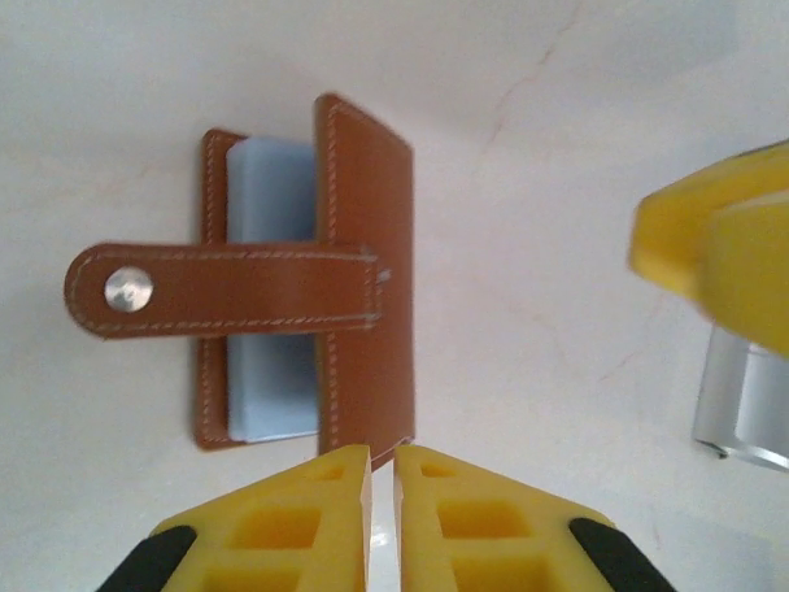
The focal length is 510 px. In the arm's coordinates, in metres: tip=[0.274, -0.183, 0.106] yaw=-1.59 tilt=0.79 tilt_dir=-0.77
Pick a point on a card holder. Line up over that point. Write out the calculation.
Card holder: pixel (367, 229)
Spot straight below the gripper: (241, 415)
Offset right in the picture ≈ 0.026 m
Offset up in the picture ≈ 0.056 m
Picture right, in the arm's axes = (cos(yaw), sin(yaw)) = (cos(-1.59), sin(-1.59)) = (-0.019, -1.000)
Picture up, in the arm's axes = (-sin(yaw), cos(yaw)) = (1.000, -0.019)
Move = offset right * picture right + offset up * picture up = 0.026 * (-0.019, -1.000) + 0.056 * (1.000, -0.019) = (0.056, -0.027) m
Goal = tip + move = (0.274, -0.183) + (0.056, -0.027) = (0.330, -0.210) m
Length of the move = sqrt(0.056^2 + (-0.027)^2) = 0.062 m
Lined up to begin with (within 0.02 m)? 0.062 >= 0.02, so no
